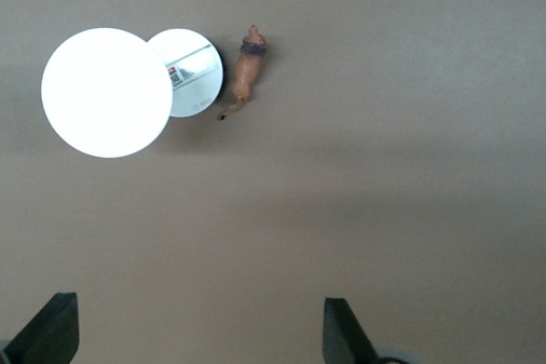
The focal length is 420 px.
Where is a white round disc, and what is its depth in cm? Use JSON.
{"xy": [106, 82], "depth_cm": 37.9}
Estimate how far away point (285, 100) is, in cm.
60.4
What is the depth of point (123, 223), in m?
0.631
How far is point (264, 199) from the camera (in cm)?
62.7
